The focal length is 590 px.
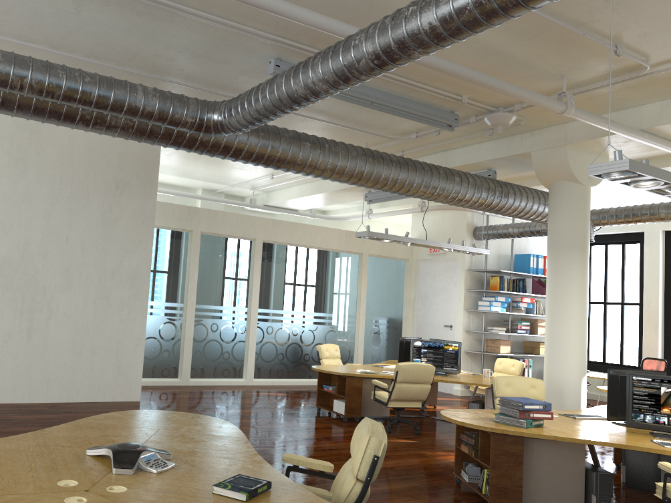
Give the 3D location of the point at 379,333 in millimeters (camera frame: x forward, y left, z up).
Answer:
(14484, -995, -1944)

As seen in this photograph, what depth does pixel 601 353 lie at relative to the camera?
20.8 meters

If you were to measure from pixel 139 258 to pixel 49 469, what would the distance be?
257 inches

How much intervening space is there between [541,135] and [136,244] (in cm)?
618

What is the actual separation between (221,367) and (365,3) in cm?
816

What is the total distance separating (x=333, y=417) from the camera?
9447 millimetres

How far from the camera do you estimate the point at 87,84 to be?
5.05 m

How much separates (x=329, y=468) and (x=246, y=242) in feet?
28.4

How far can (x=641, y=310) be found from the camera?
1508 centimetres

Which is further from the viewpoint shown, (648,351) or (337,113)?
(648,351)

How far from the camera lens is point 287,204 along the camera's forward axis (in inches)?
567

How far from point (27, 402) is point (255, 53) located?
228 inches

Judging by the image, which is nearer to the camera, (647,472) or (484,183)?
(647,472)

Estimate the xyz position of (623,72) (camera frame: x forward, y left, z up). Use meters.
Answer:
(7.11, -3.03, 1.93)

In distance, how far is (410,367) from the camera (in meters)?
8.59

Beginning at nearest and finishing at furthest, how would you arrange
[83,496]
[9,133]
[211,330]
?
[83,496] < [9,133] < [211,330]

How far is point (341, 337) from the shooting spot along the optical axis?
13.8m

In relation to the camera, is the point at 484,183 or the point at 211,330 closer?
the point at 484,183

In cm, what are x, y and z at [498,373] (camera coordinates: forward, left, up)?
(1163, -291, -224)

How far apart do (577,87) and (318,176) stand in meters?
3.11

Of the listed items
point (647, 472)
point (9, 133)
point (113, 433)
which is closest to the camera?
point (113, 433)

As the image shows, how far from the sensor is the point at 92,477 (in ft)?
9.24

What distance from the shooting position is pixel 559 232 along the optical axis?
9.08m
